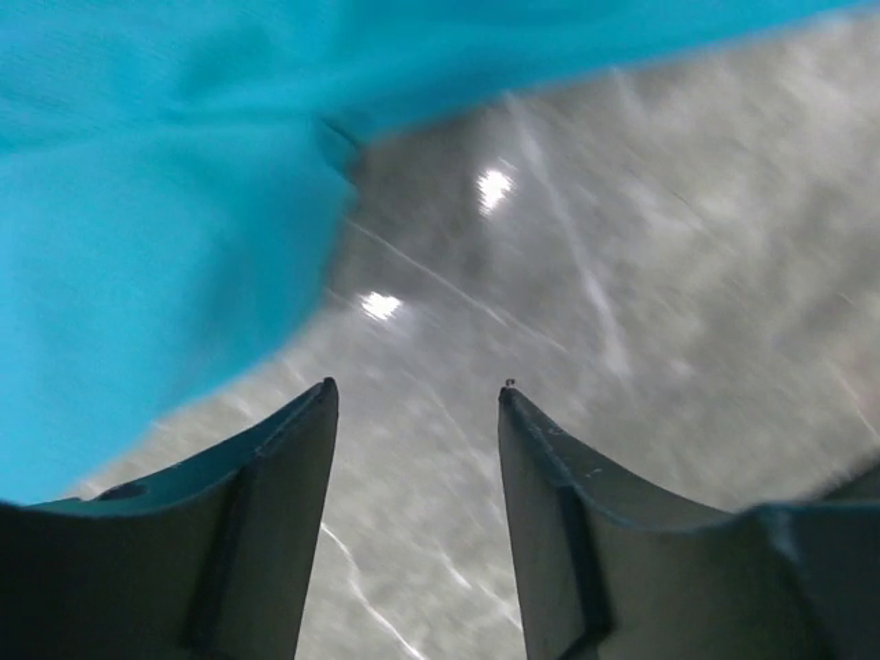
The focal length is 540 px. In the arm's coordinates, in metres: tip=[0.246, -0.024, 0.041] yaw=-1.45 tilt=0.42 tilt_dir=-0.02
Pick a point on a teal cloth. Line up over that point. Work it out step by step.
Teal cloth: at (182, 136)
Going straight down, the gripper lands at: (415, 337)
Gap right in the image ≈ -0.063 m
Gap up in the image ≈ 0.065 m
Image right, in the arm's axes = (cos(yaw), sin(yaw)) = (cos(-1.45), sin(-1.45)) = (0.121, -0.993)
Image up, in the arm's axes = (-sin(yaw), cos(yaw)) = (0.993, 0.121)
Move = gap right · image right + gap up · image up = -0.063 · (0.121, -0.993) + 0.065 · (0.993, 0.121) = (0.057, 0.070) m
New position = tip + move = (0.246, -0.024) + (0.057, 0.070) = (0.303, 0.046) m
Distance to move = √(0.057² + 0.070²) = 0.090 m
Lined up before moving (within 0.02 m)? 0.090 ≥ 0.02, so no
